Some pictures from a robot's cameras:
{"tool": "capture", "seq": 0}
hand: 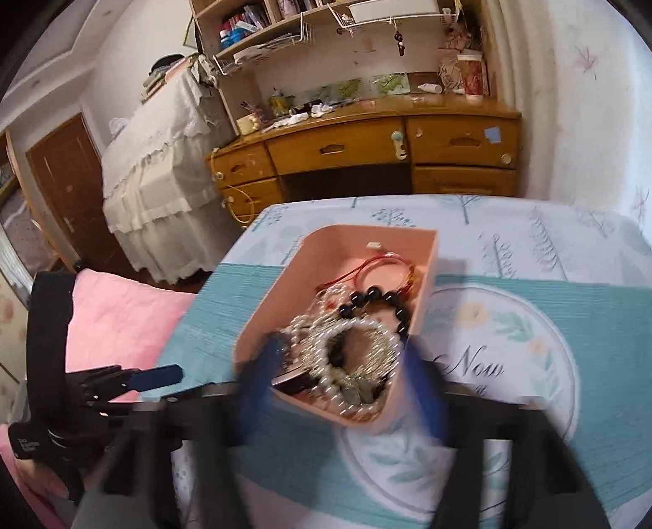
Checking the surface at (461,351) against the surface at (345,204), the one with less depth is the surface at (461,351).
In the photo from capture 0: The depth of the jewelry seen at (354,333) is twenty centimetres.
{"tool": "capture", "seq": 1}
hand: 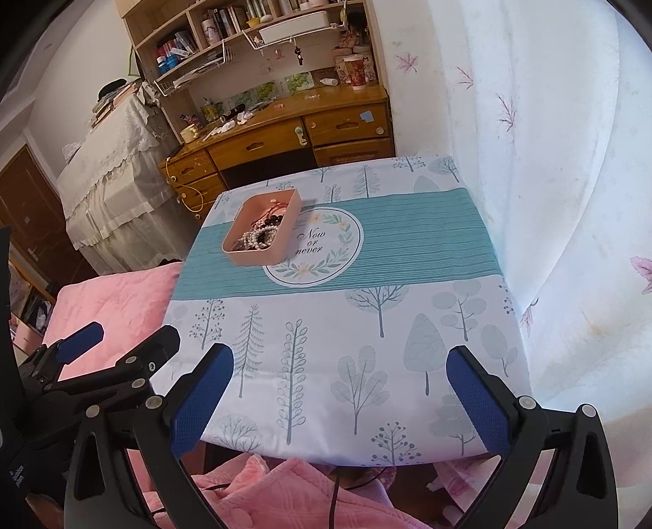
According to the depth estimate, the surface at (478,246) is thirty-nine centimetres from the camera.
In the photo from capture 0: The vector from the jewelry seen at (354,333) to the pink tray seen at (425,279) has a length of seven centimetres.
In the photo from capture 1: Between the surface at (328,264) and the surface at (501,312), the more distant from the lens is the surface at (328,264).
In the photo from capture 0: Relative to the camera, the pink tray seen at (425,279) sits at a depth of eighteen centimetres.
